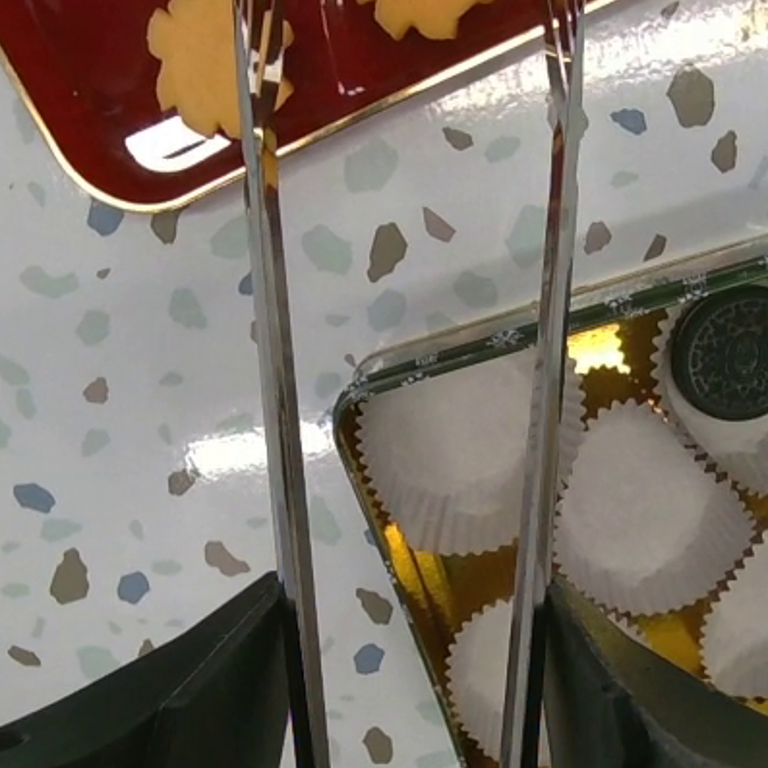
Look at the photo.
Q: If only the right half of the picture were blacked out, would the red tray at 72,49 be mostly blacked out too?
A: No
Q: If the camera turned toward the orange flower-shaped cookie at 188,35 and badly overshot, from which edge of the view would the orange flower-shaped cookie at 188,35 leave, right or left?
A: Right
